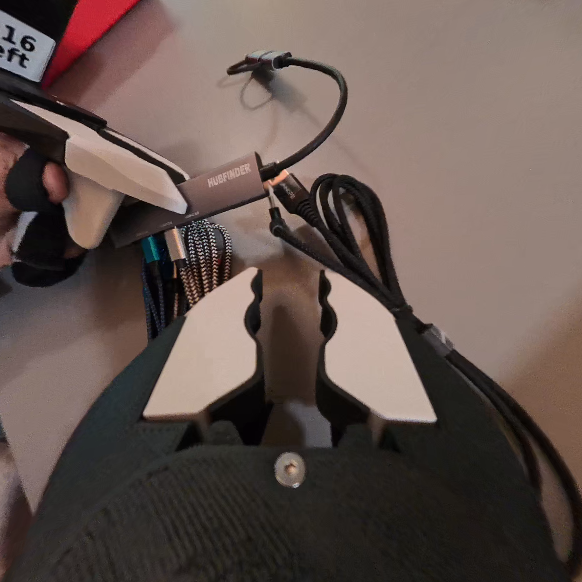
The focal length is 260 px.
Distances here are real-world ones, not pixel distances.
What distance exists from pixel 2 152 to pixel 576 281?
30.7cm

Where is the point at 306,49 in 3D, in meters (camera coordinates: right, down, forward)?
(0.012, -0.191, 0.205)

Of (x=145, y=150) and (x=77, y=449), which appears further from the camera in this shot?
(x=145, y=150)

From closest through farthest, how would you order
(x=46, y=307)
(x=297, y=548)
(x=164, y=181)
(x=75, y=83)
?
(x=297, y=548) < (x=164, y=181) < (x=46, y=307) < (x=75, y=83)

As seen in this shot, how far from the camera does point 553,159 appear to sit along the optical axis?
140mm

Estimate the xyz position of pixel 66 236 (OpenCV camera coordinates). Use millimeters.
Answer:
(-138, -33, 162)

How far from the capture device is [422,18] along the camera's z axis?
185 mm

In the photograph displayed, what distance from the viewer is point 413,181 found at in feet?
0.52

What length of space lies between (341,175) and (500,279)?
102 mm

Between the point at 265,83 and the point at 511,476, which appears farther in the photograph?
the point at 265,83

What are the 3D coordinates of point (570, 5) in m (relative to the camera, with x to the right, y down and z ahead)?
(0.173, -0.177, 0.159)

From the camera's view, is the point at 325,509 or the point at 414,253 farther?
the point at 414,253

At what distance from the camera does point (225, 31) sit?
23.5 centimetres

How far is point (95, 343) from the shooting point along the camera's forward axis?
0.608 ft

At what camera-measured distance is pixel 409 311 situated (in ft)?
0.44

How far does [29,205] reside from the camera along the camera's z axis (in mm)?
136

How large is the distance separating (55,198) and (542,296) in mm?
248

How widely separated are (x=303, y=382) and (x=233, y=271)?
0.270 ft

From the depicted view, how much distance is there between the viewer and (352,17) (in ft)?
0.66

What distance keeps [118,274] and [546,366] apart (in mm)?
259

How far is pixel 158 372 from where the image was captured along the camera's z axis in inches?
2.92

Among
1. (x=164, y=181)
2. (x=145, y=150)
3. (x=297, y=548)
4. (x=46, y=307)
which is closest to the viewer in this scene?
(x=297, y=548)

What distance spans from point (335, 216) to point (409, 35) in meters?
0.15
